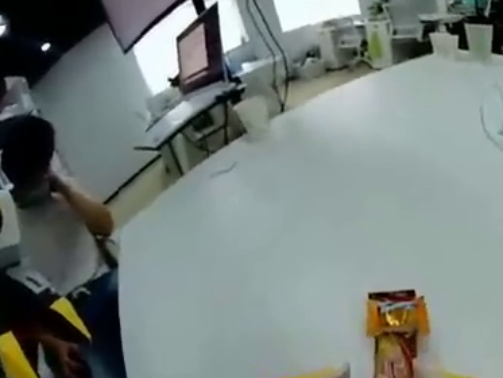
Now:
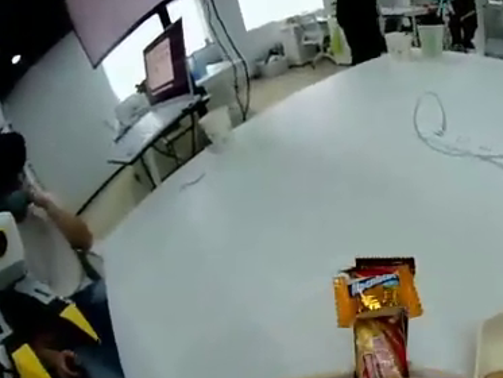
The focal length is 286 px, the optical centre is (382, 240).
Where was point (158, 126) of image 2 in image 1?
[189, 113]
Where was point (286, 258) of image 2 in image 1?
[329, 261]
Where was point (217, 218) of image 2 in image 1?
[247, 210]
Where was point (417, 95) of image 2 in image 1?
[470, 93]
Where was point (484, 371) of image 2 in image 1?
out of view
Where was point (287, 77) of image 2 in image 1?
[325, 79]
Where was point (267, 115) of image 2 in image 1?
[307, 107]
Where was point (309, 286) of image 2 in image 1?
[358, 298]
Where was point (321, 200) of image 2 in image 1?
[372, 196]
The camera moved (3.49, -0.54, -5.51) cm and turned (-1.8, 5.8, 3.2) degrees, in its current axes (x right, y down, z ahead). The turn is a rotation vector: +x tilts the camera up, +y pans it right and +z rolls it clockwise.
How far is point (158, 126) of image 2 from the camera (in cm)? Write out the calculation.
Same point in image 1: (189, 113)
Lens distortion: too large to triangulate
Estimated depth ≈ 52.4 cm
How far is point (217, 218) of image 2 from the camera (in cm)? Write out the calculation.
Same point in image 1: (247, 210)
Lens distortion: too large to triangulate
Estimated depth ≈ 39.0 cm
